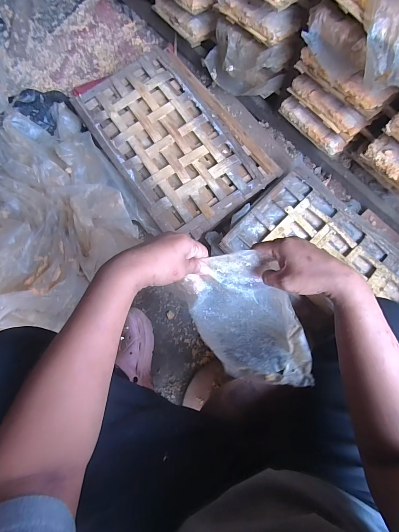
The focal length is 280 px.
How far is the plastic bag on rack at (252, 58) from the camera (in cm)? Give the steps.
Opposite edges: (204, 58), (283, 80)
Physical span ≈ 24.3 cm
Apparent span = √((283 - 204)² + (80 - 58)²) = 82 px
Depth = focal length × physical span / apparent span = 280 × 24.3 / 82 = 83.0 cm
